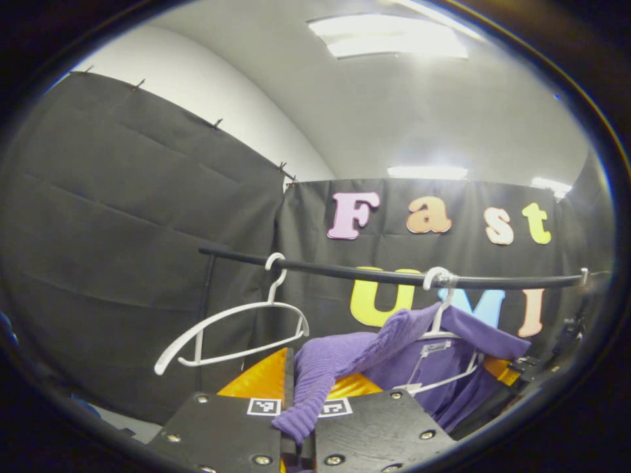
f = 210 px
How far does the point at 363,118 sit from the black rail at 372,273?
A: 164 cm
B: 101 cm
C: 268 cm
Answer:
C
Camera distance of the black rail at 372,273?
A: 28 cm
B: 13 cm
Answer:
A
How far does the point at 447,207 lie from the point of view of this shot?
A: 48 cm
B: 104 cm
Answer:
B
